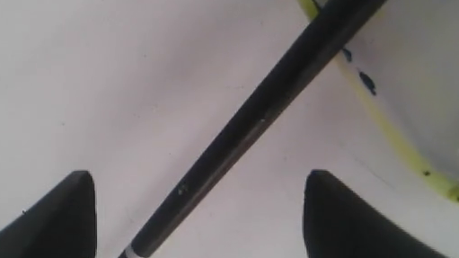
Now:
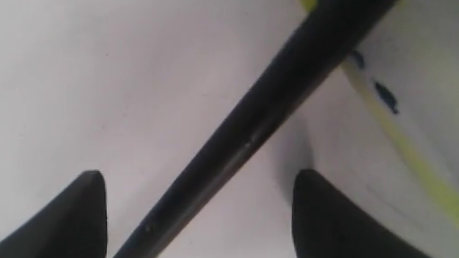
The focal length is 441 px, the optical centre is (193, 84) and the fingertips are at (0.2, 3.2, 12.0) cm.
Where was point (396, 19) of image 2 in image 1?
[376, 23]
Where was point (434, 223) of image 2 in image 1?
[403, 182]
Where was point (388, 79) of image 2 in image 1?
[370, 69]
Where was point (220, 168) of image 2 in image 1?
[240, 140]
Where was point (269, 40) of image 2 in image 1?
[279, 42]
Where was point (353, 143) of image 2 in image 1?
[342, 121]
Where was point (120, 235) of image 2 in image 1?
[157, 198]
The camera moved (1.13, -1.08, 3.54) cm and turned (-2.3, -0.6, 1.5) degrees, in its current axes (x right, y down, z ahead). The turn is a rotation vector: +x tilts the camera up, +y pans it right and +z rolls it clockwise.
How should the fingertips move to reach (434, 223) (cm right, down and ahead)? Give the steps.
In image 1: (403, 182)
Lens distortion: small
Corrected for the turn = (403, 182) rotated by (2.3, 0.6, -1.5) degrees = (409, 158)
Parallax in y = 158 - 223 = -65 px
Pixels from centre = 158 - 84 = 74 px
Depth = (focal length · move down - pixels from centre · move ahead) / parallax = (441 · (-1.08) - 74 · 3.54) / (-65) = (-476.28 - 261.96) / (-65) = -738.24 / (-65) = 11.4 cm
Right of the camera = (x - centre x) · depth / focal length = (434 - 193) · 11.4 / 441 = 6.2 cm
Down from the camera = (y - centre y) · depth / focal length = (223 - 84) · 11.4 / 441 = 3.6 cm
Offset = (right, down, depth) - fingertips = (6.2, 3.6, 11.4) - (0.2, 3.2, 12.0) = (6.0, 0.4, -0.6) cm
Would the fingertips close on that exact spot? no
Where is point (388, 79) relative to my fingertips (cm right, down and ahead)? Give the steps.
In image 1: (370, 69)
Lens distortion: small
Corrected for the turn = (370, 69) rotated by (2.3, 0.6, -1.5) degrees = (375, 46)
Parallax in y = 46 - 79 = -33 px
Pixels from centre = 46 - 84 = -38 px
Depth = (focal length · move down - pixels from centre · move ahead) / parallax = (441 · (-1.08) - (-38) · 3.54) / (-33) = (-476.28 - (-134.52)) / (-33) = -341.76 / (-33) = 10.4 cm
Right of the camera = (x - centre x) · depth / focal length = (388 - 193) · 10.4 / 441 = 4.6 cm
Down from the camera = (y - centre y) · depth / focal length = (79 - 84) · 10.4 / 441 = -0.1 cm
Offset = (right, down, depth) - fingertips = (4.6, -0.1, 10.4) - (0.2, 3.2, 12.0) = (4.4, -3.3, -1.6) cm
Would the fingertips close on that exact spot? no
